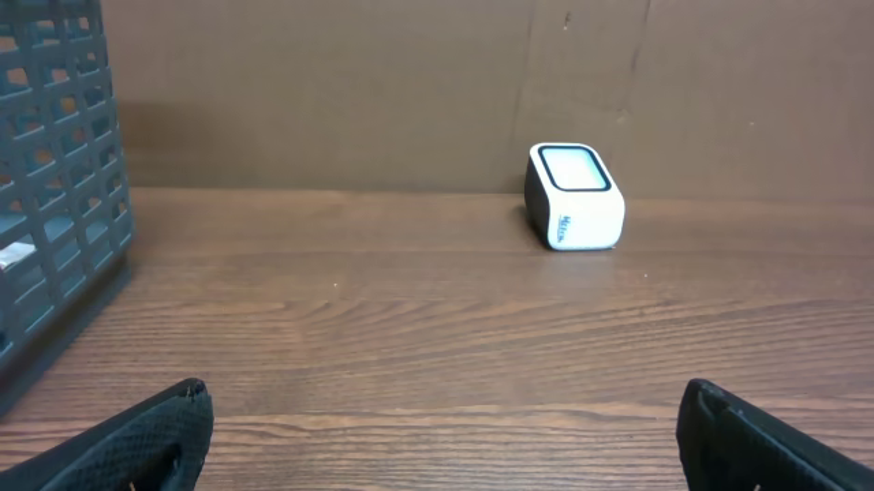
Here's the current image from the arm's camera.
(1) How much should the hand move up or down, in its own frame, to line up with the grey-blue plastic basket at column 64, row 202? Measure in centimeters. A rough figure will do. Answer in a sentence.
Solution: You'd move 3 cm down.
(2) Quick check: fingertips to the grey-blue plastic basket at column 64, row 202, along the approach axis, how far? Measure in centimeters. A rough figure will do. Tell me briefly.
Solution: Still 21 cm.
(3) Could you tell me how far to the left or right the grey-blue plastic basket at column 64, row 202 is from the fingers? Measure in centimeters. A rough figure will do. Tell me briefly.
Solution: Something like 25 cm to the left.
